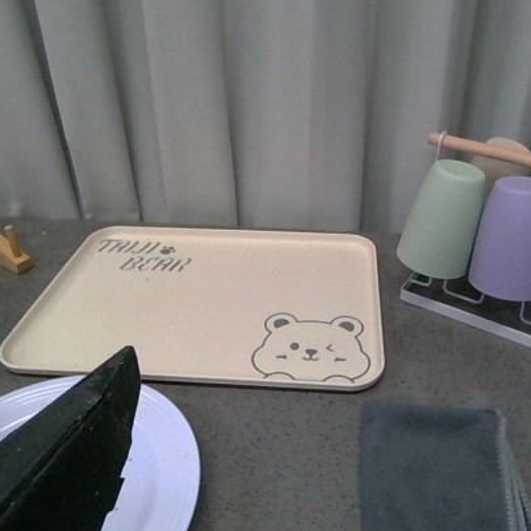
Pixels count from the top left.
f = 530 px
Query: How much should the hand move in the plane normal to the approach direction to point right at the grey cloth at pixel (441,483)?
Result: right by 9.4 cm, then down by 28.5 cm
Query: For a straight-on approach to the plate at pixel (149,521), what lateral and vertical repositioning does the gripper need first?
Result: left by 11.4 cm, then down by 27.3 cm
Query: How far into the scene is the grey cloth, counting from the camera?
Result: 39.5 cm
